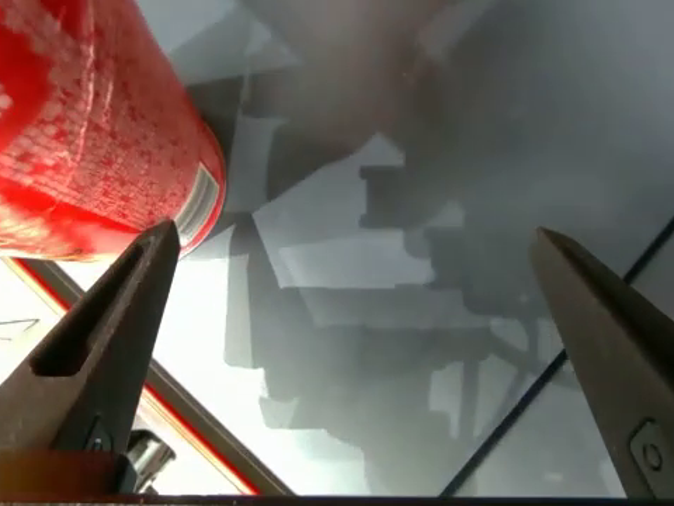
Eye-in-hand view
Question: How much more remote from the camera is the spot at (347, 24) than the spot at (650, 315)?
Answer: approx. 5.0 inches

Question: Compute the depth of the spot at (663, 475) in camera coordinates.
Answer: approx. 3.0 inches

Question: How far away does the spot at (268, 350) sit from the point where this was shot?
Answer: approx. 7.4 inches

Question: If I'm looking through this camera, how far away is the spot at (478, 205)?
Answer: approx. 8.2 inches

